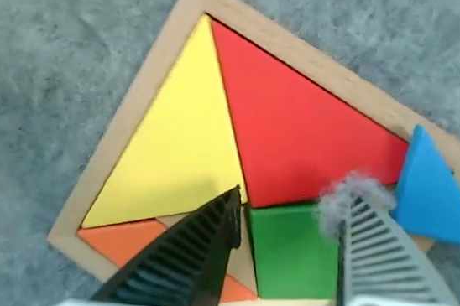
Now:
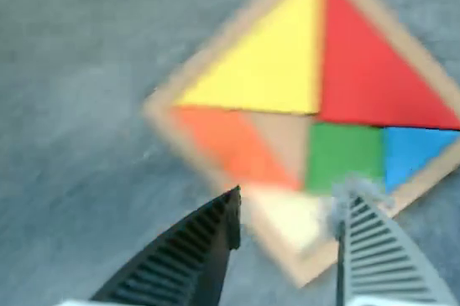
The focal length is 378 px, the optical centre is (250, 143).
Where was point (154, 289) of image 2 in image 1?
on the gripper
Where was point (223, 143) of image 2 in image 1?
hidden
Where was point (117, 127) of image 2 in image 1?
[33, 265]
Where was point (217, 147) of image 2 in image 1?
hidden
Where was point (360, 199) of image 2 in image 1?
on the gripper
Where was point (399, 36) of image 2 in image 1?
[326, 75]
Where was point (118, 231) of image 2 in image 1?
out of view
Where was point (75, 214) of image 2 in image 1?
out of view
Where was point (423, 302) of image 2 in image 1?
on the gripper
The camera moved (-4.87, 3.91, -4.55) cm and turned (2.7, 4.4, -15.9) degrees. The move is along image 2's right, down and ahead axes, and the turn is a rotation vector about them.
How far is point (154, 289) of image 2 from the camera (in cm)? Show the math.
Match in image 1: it moves with the camera, so can't triangulate
Depth by eye ≈ 8.6 cm
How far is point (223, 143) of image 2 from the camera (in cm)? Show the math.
Match in image 1: hidden, so can't triangulate
Depth by eye ≈ 18.8 cm
